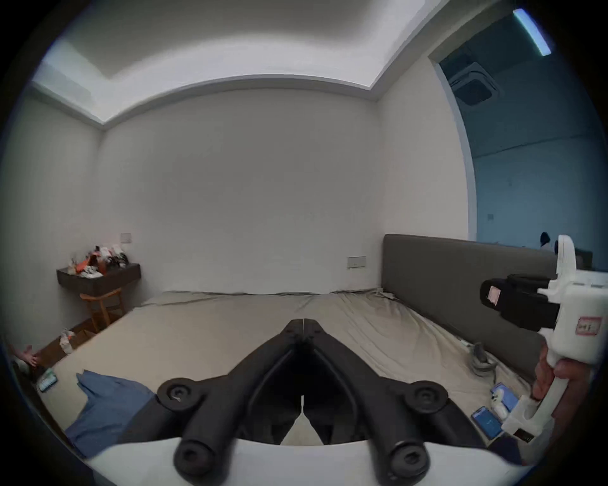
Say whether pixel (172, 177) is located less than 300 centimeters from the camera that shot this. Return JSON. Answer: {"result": true}
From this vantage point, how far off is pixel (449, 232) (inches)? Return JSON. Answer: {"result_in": 33.2}
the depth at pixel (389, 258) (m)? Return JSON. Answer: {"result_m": 1.412}
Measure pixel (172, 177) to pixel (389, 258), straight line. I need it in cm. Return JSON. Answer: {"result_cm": 197.8}
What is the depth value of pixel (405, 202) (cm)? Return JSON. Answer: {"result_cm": 125.7}
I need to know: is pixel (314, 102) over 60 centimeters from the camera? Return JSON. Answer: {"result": true}
